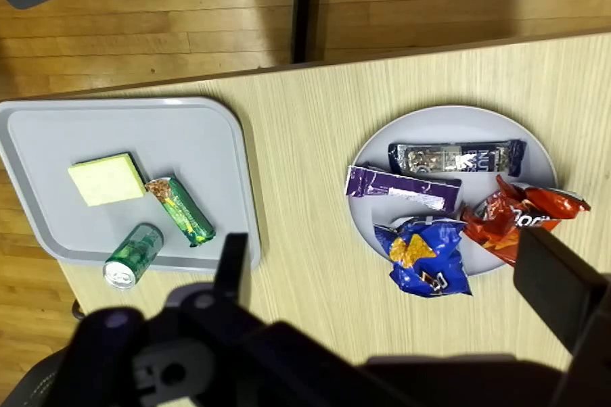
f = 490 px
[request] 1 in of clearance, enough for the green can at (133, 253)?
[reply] no
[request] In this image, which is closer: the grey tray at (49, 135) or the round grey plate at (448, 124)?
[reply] The round grey plate, I think.
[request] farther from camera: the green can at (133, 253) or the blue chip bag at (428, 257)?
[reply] The green can is further.
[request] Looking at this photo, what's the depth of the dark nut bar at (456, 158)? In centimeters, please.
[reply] 61.8 cm from the camera.
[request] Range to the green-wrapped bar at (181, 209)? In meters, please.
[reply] 0.750 m or so.
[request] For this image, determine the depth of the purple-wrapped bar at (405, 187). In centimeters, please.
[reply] About 63.8 cm.
